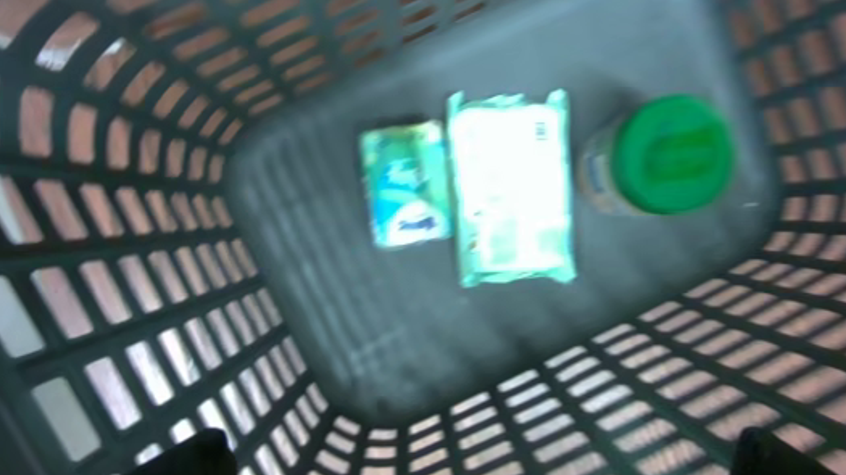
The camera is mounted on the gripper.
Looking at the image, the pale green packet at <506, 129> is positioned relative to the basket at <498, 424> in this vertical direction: up.
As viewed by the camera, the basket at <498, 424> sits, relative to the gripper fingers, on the right.
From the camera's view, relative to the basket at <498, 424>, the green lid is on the right.
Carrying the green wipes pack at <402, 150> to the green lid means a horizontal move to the right in the frame.
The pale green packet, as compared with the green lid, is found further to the left in the image.
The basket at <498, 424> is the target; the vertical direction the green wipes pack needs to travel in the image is down.
